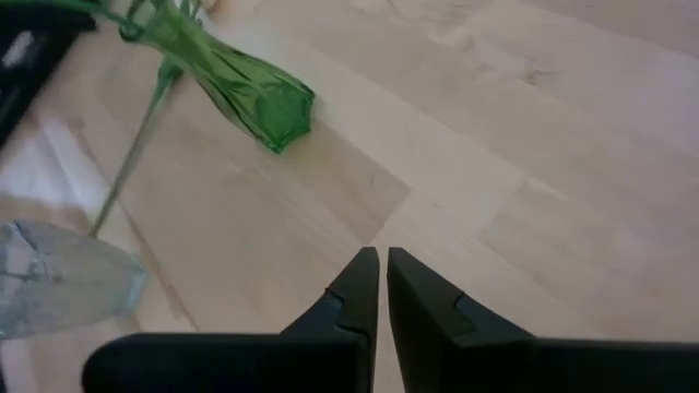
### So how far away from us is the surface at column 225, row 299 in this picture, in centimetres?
27.4 centimetres

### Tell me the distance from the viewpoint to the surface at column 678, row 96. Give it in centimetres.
18.0 centimetres

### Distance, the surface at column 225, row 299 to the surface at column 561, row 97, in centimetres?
26.9 centimetres

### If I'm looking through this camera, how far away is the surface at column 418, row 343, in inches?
2.9 inches

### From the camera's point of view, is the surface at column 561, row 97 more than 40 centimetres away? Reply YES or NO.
NO

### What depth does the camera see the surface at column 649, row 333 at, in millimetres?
162 millimetres

